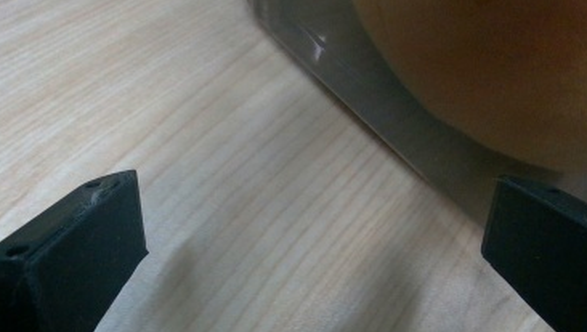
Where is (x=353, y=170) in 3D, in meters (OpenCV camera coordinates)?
(0.022, 0.002, 0.129)

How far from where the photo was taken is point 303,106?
14.0 cm

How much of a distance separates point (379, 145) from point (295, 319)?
71 mm

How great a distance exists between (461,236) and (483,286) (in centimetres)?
1.7

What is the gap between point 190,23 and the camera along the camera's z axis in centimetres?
15.5

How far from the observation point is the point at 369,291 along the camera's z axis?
0.110m

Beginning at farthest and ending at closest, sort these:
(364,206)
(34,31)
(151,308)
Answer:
(34,31) > (364,206) > (151,308)

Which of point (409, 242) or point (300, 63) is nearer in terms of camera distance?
point (409, 242)

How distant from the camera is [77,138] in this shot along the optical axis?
0.404 feet

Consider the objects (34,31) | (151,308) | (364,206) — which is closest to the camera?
(151,308)

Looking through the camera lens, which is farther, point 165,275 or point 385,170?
point 385,170

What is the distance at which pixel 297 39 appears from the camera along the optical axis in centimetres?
15.7

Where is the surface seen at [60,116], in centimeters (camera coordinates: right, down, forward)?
(-8.7, -1.9, 12.7)

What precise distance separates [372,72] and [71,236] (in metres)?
0.128

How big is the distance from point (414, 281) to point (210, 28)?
0.431ft

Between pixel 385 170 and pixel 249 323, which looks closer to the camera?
pixel 249 323

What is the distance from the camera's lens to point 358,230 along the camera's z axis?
0.390 ft

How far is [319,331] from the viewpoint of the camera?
10.3 cm

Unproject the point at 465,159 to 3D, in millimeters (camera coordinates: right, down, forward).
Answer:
(61, -2, 125)

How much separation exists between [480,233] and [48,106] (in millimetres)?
164

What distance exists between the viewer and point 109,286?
2.88 inches

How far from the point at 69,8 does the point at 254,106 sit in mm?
97

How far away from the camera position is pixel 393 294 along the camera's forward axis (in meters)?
0.110
